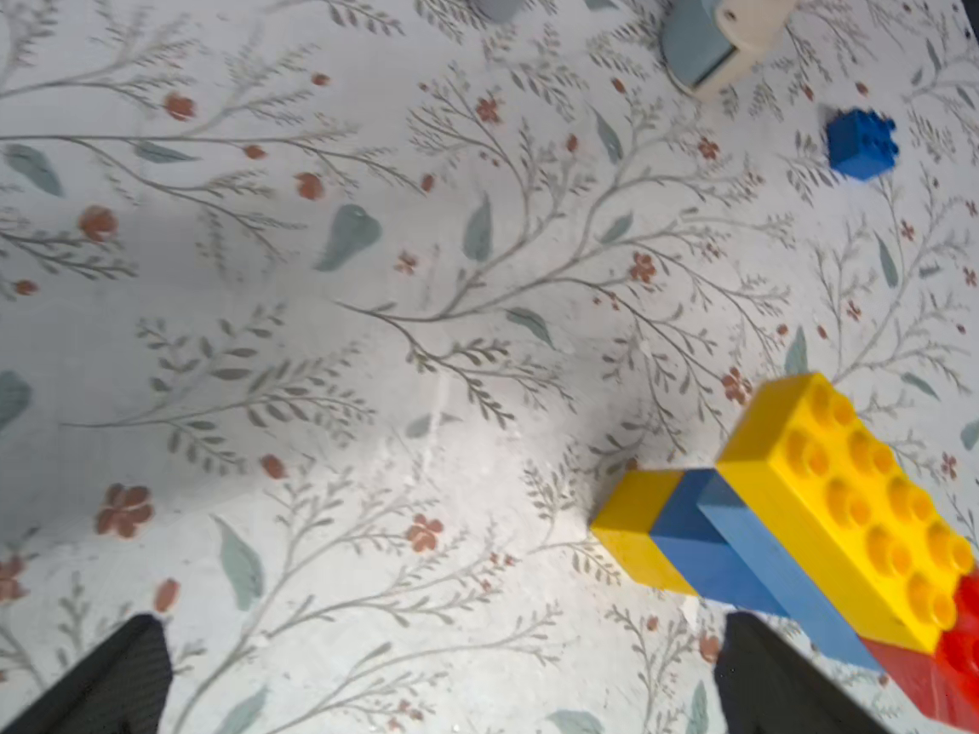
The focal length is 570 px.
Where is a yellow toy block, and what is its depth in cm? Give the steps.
Location: (805, 463)
Opposite edges: (797, 562), (902, 472)
Span in pixels = sqrt((902 - 797)^2 + (562 - 472)^2) = 138 px
Physical span: about 3.6 cm
Distance from the camera = focal length * physical span / span in pixels = 570 * 3.6 / 138 = 14.9 cm
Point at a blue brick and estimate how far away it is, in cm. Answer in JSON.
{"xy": [737, 524], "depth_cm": 16.6}
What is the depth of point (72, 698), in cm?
7.4
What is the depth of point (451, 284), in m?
0.250
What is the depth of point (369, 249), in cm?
23.9
